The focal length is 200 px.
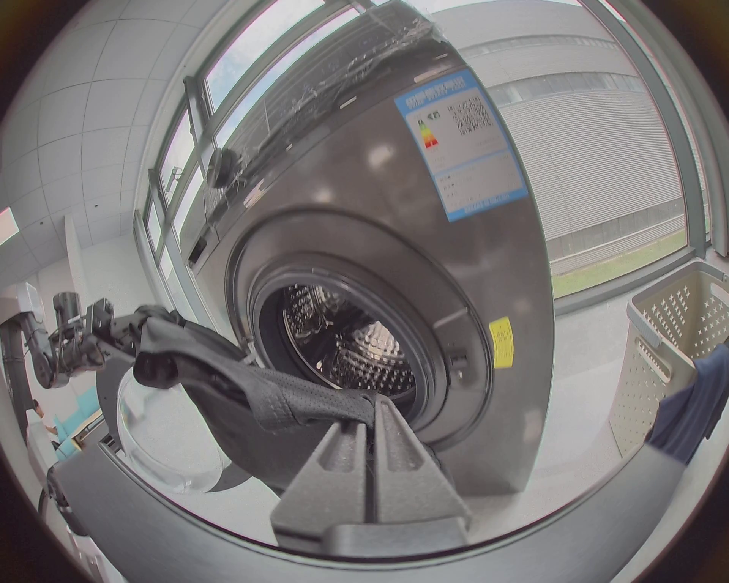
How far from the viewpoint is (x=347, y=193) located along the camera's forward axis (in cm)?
16.8

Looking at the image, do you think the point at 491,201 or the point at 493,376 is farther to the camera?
the point at 493,376

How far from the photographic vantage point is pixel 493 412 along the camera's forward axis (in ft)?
0.62

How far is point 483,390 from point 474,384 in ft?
0.04

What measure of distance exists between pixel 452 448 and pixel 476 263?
290 millimetres

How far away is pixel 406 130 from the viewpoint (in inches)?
5.02

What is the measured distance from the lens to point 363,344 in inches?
23.47

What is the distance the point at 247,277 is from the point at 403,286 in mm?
247

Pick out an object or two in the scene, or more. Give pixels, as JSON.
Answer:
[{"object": "dark blue garment", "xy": [694, 413]}]

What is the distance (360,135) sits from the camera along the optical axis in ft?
0.46

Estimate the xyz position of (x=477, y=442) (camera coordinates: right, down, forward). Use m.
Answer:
(0.164, 0.222, 0.219)

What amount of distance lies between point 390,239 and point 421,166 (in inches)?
2.66

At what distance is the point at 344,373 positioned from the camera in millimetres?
491

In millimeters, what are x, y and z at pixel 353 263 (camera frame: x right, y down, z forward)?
(-12, -28, 204)

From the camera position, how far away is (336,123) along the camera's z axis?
0.469 ft

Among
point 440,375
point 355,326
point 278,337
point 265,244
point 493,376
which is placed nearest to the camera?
point 493,376

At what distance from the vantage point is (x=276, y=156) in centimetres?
17.5

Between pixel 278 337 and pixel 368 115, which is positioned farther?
pixel 278 337
